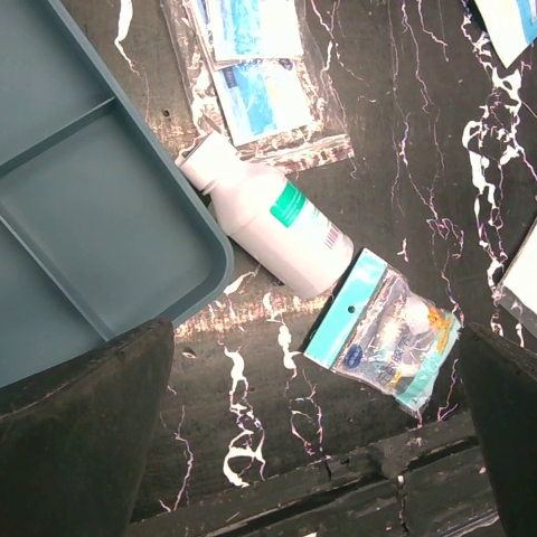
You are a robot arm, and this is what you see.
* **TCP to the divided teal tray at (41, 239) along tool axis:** 87mm
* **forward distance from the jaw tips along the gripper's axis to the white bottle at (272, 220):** 96mm
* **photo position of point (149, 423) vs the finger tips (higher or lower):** lower
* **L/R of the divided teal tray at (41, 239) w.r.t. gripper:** left
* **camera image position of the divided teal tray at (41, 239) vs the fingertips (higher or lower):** higher
